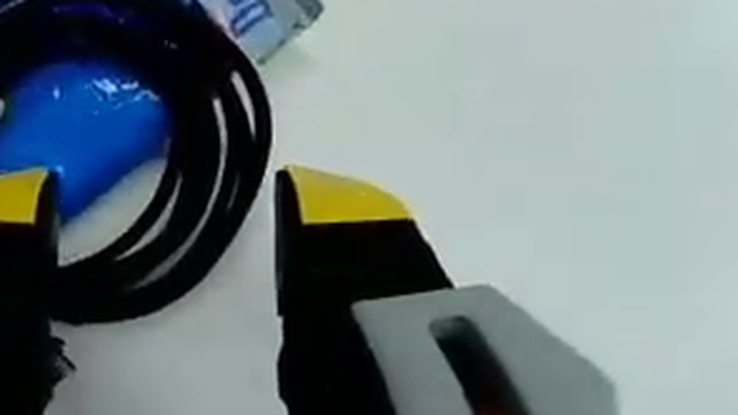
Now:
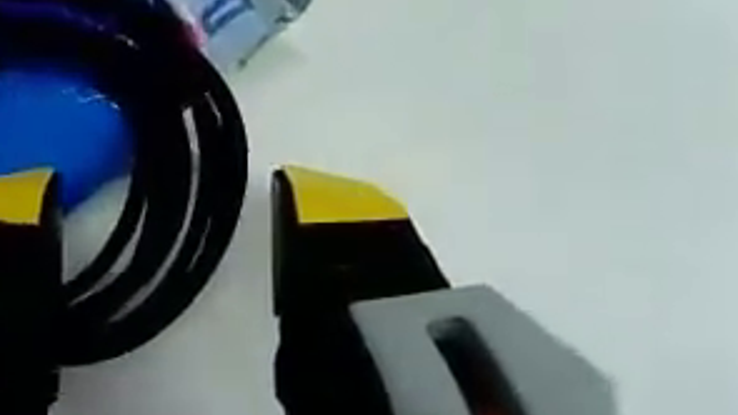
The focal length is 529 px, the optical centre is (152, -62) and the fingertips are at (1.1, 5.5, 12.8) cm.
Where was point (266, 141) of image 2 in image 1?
[282, 130]
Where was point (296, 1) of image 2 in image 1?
[310, 10]
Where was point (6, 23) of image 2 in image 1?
[60, 23]
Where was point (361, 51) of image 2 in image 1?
[366, 58]
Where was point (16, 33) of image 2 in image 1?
[68, 32]
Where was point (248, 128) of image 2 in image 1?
[274, 115]
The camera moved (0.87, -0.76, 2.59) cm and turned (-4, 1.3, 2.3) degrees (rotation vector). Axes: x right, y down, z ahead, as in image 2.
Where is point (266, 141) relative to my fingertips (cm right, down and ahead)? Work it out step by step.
Same point in image 1: (282, 130)
Lens distortion: large, but it has little effect on this depth
Corrected for the turn = (282, 130) rotated by (4, -1.3, -2.3) degrees = (273, 83)
Disparity in y = 83 − 141 = -58 px
Pixels from centre = 83 − (-62) = 145 px
Depth = (focal length × move down − pixels from centre × move ahead) / disparity = (529 × (-0.76) − 145 × 2.59) / (-58) = (-402.04 − 375.55) / (-58) = -777.59 / (-58) = 13.4 cm
Right of the camera ≈ 3.1 cm
Down from the camera ≈ 5.5 cm
From the fingertips = (right, down, depth) − fingertips = (3.1, 5.5, 13.4) − (1.1, 5.5, 12.8) = (2.0, 0.0, 0.6) cm
Between the fingers? maybe
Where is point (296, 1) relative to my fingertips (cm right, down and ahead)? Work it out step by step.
Same point in image 1: (310, 10)
Lens distortion: small
Corrected for the turn = (310, 10) rotated by (4, -1.3, -2.3) degrees = (298, -34)
Disparity in y = -34 − 1 = -35 px
Pixels from centre = -34 − (-62) = 28 px
Depth = (focal length × move down − pixels from centre × move ahead) / disparity = (529 × (-0.76) − 28 × 2.59) / (-35) = (-402.04 − 72.52) / (-35) = -474.56 / (-35) = 13.6 cm
Right of the camera ≈ 3.8 cm
Down from the camera ≈ 1.7 cm
From the fingertips = (right, down, depth) − fingertips = (3.8, 1.7, 13.6) − (1.1, 5.5, 12.8) = (2.7, -3.8, 0.8) cm
Between the fingers? no
